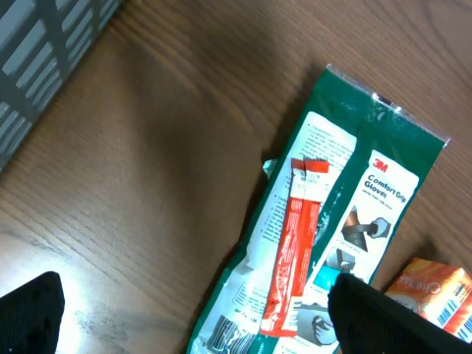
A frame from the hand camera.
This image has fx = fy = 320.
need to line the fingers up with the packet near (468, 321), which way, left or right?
right
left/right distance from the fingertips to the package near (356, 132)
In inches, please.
I'd say 5.5 inches to the right.
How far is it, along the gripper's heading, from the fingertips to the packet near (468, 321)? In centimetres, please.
Around 12.9 centimetres forward.
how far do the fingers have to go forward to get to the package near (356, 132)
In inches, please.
That'd be 7.6 inches.
